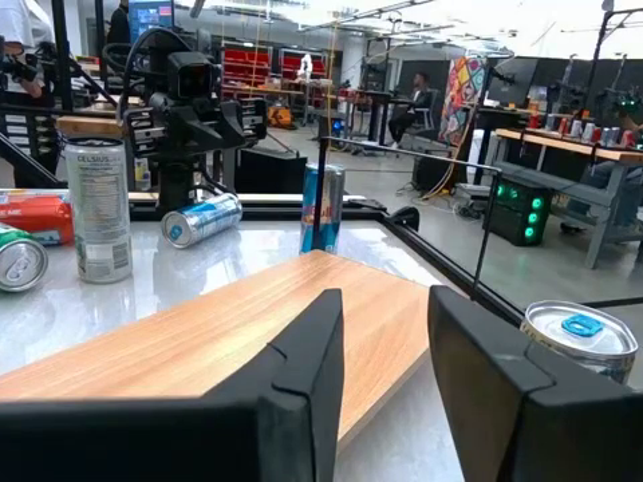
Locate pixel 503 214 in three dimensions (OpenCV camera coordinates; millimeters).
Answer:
(1454, -209, 3428)

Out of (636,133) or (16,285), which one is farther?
(636,133)

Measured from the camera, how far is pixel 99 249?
19.10 inches

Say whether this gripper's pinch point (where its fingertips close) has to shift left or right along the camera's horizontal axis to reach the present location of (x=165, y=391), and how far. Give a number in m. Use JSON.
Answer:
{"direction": "left", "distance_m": 0.112}

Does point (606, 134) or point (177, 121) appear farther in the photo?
point (606, 134)

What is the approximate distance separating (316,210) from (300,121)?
13.712 ft

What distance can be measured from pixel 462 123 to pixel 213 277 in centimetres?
365.1

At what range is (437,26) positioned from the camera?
13.673 feet

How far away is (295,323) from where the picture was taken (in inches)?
3.30

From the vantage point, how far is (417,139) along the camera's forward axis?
4440mm

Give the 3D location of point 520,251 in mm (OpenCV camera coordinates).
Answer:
(1483, 75, 3181)

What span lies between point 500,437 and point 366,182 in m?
4.585

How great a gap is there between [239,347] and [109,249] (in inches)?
9.76

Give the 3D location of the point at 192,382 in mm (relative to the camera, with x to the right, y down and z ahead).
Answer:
(-83, 91, 285)

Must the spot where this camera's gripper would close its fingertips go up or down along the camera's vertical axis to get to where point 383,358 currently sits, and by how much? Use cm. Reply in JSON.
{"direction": "down", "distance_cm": 6.8}

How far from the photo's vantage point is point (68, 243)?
58.8 cm

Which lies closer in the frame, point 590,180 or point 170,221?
point 170,221

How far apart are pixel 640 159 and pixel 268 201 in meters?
2.785

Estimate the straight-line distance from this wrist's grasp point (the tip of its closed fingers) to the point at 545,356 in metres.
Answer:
0.043

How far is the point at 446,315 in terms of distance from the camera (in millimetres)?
93

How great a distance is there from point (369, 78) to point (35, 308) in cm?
438.6

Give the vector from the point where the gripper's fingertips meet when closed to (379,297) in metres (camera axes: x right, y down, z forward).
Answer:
(0.041, 0.035, 0.307)

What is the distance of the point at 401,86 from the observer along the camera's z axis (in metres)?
4.390

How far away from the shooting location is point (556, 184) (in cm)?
306.4

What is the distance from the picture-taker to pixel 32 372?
0.926 ft

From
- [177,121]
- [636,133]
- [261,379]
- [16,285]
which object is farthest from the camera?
[636,133]

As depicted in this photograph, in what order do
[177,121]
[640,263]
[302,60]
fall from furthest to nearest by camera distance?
1. [302,60]
2. [640,263]
3. [177,121]
